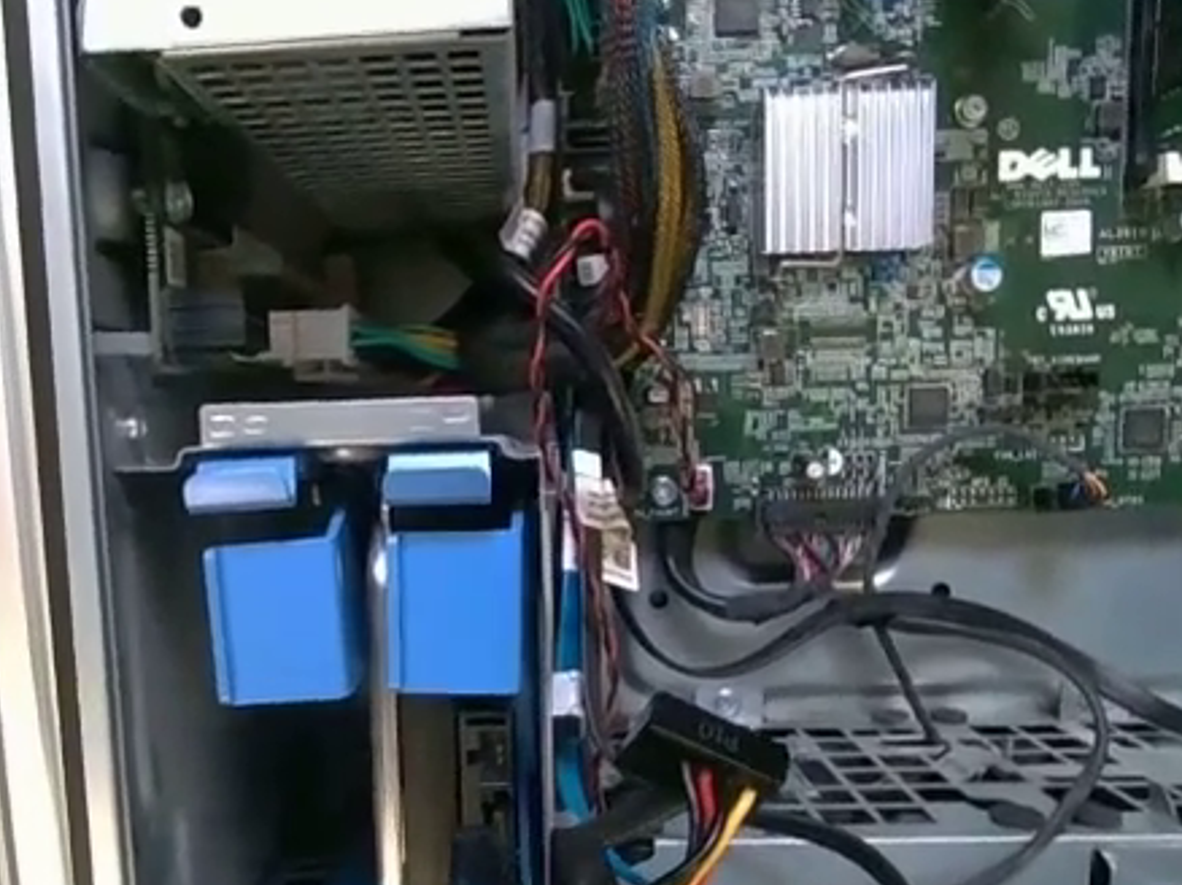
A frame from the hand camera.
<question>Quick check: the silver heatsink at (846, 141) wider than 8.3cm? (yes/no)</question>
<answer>No</answer>
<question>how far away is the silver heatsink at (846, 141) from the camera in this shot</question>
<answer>The z-distance from the camera to the silver heatsink at (846, 141) is 27.9cm.</answer>
